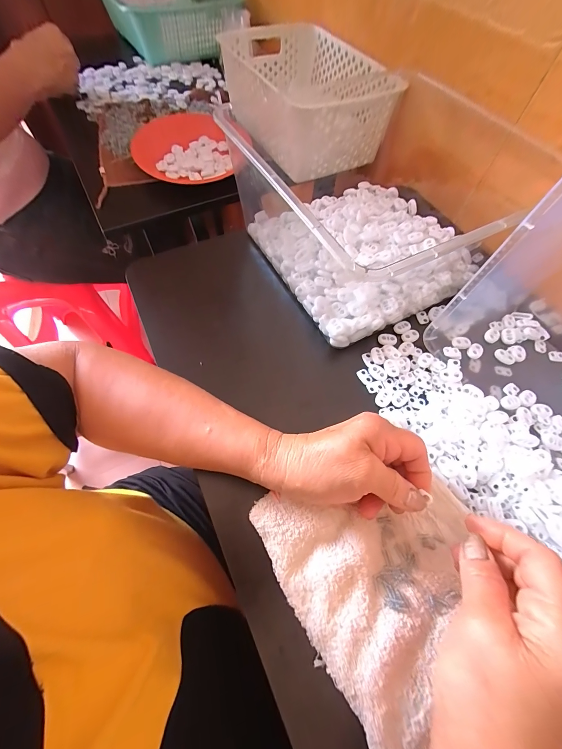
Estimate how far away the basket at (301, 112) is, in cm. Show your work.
Edges: (226, 86), (407, 86)
Physical span ≈ 34.3 cm
Span in the image = 407 − 226 = 181 px
Focal length ≈ 300 px
Depth = focal length × physical span ÷ span in the image = 300 × 34.3 ÷ 181 = 56.9 cm
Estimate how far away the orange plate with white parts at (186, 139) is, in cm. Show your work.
Edges: (130, 148), (228, 148)
Physical span ≈ 16.5 cm
Span in the image = 228 − 130 = 98 px
Depth = focal length × physical span ÷ span in the image = 300 × 16.5 ÷ 98 = 50.5 cm
